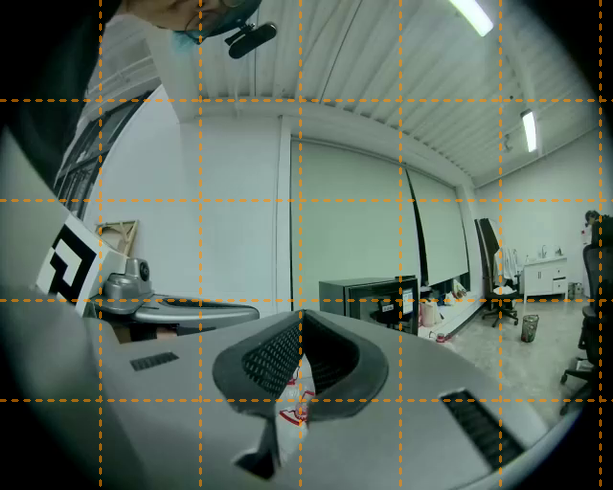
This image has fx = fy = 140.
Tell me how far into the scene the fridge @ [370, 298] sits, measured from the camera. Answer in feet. 1.8 feet
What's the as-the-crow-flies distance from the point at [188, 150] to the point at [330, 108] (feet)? 5.5 feet
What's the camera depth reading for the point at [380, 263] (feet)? 4.9 feet
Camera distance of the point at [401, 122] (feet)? 4.9 feet
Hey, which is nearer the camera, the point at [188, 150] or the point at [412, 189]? The point at [188, 150]
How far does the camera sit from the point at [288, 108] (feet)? 4.2 feet
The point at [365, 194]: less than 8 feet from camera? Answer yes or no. Yes
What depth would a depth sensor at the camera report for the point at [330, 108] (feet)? 4.6 feet
